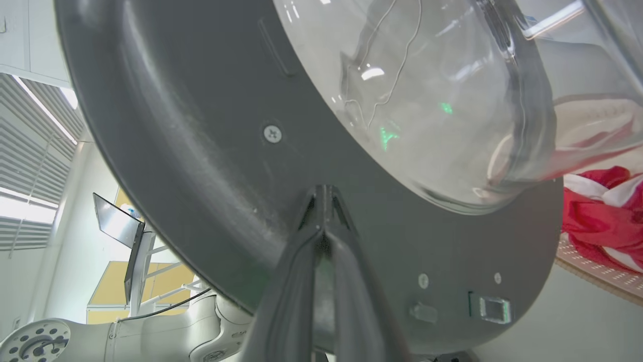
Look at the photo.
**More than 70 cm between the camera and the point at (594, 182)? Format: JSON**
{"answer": false}

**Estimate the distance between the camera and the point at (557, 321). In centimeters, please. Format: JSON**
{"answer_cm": 43.9}

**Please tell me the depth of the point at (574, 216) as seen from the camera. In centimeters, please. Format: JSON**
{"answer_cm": 38.4}

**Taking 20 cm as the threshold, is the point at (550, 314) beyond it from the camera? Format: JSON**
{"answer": true}

